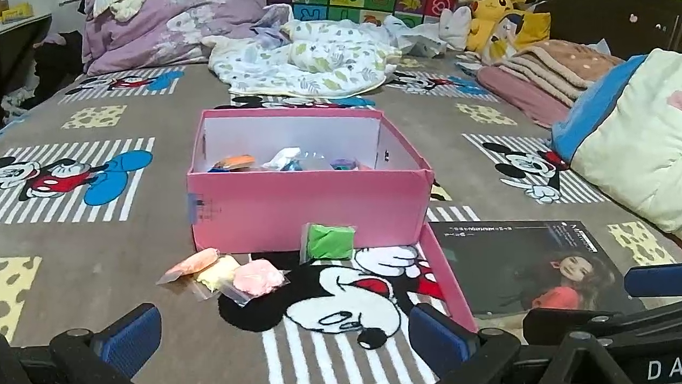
<question>Between saying the yellow clay bag at (218, 274) is on the photo's right and saying it is on the photo's left, which is accurate, the first or the second?</question>
<answer>The second</answer>
<question>Would turning the camera left swing it toward or away from the yellow clay bag at (218, 274)?</question>
<answer>Toward</answer>
